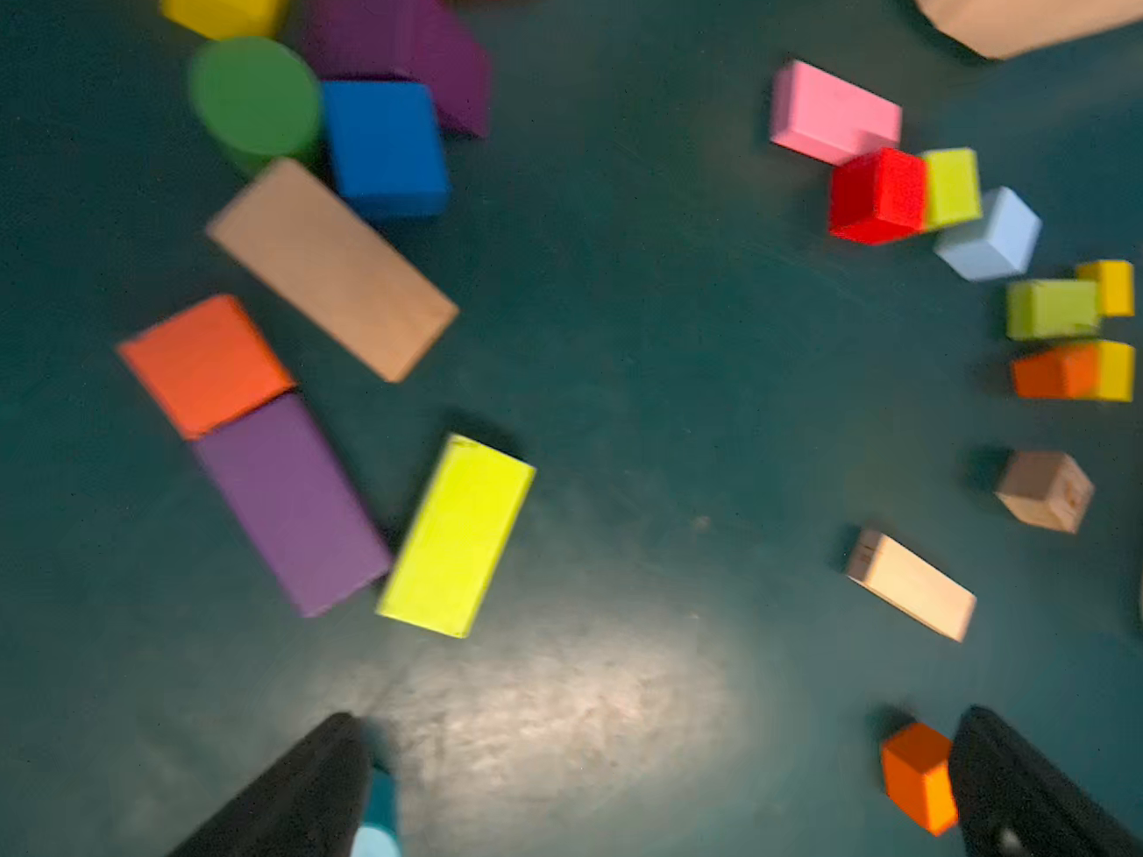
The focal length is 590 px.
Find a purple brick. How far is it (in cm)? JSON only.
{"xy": [268, 459], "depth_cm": 17.6}
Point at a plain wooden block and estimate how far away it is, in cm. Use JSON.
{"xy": [286, 225], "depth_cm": 16.5}
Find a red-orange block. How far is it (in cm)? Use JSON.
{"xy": [204, 364], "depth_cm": 16.9}
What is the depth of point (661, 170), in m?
0.243
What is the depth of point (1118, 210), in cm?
37.9
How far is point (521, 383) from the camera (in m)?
0.222
